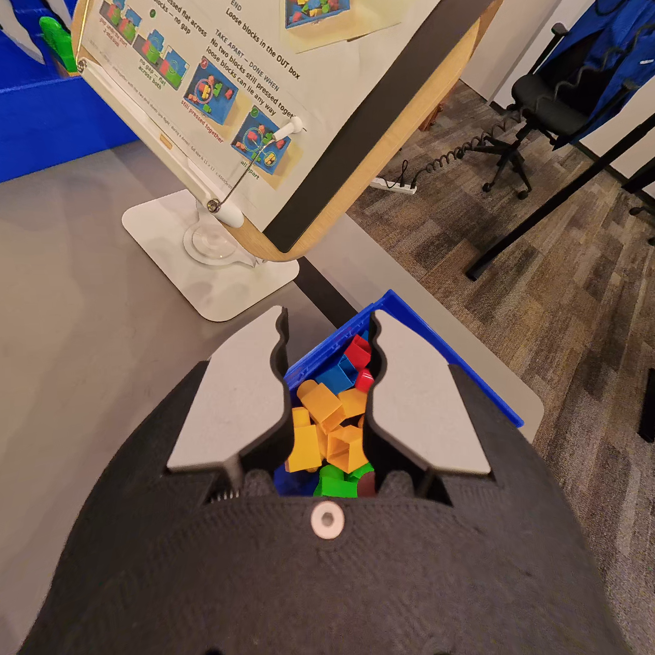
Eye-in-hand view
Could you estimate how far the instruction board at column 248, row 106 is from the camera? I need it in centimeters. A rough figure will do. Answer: 22
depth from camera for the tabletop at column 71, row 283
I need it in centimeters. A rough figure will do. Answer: 34
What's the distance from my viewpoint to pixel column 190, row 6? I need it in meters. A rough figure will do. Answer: 0.23
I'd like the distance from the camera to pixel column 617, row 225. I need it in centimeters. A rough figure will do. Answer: 258
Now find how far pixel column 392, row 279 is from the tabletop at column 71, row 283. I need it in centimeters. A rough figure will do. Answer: 45
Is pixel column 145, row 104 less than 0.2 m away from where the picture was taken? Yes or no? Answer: No.
